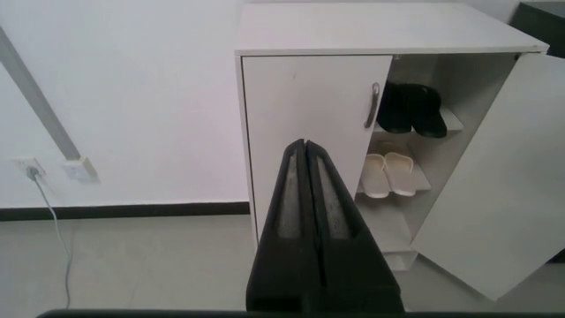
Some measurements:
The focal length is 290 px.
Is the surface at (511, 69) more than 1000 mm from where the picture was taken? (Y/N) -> N.
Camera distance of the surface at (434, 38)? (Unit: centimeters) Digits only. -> 53.3
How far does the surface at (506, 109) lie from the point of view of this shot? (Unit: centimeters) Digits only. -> 60.1
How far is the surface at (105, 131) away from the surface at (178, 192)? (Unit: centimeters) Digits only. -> 34.7
